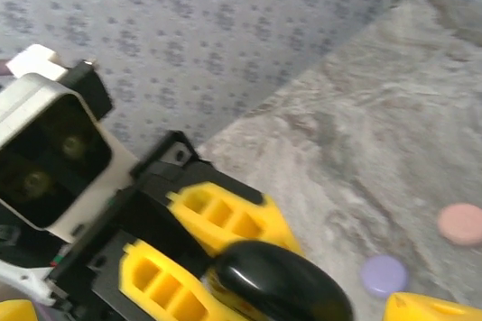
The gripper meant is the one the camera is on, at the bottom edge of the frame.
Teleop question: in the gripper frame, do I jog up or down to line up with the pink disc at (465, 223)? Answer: down
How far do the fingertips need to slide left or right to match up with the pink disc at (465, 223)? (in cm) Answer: right by 28.4
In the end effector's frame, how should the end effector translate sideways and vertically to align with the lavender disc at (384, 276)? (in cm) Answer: right by 19.7, down by 19.0
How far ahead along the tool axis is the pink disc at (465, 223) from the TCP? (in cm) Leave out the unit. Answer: 25.5
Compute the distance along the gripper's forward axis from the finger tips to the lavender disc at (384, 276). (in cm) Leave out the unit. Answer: 23.5
